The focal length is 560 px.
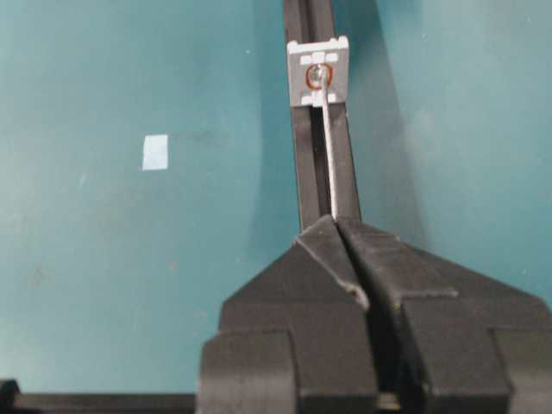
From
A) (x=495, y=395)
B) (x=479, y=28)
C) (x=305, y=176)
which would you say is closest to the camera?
(x=495, y=395)

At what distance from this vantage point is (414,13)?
0.888 ft

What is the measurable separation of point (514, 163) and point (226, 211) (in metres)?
0.118

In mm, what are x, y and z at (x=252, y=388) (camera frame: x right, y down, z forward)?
(-3, 21, 68)

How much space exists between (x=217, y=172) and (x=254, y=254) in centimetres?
4.2

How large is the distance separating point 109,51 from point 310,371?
0.793ft

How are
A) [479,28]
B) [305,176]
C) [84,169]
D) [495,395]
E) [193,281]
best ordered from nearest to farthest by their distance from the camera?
[495,395] → [305,176] → [193,281] → [84,169] → [479,28]

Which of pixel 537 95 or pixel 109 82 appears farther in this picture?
pixel 109 82

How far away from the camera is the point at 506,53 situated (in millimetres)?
254

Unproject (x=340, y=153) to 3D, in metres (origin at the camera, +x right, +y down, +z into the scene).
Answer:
(0.023, -0.021, 0.191)

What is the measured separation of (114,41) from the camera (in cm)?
27.7

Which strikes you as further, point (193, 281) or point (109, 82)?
point (109, 82)

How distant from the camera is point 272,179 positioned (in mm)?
232

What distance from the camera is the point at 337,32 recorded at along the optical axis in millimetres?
269

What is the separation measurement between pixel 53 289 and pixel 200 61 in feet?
0.406

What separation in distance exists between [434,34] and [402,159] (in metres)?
0.073

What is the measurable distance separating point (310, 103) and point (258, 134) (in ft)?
0.159

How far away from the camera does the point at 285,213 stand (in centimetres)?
22.4

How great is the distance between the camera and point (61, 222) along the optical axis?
230 millimetres

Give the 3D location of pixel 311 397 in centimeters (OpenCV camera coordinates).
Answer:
(0.5, 2.2, 6.8)

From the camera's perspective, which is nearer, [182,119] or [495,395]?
[495,395]

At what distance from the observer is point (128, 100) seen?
0.847ft

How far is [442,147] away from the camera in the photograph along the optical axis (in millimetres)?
234
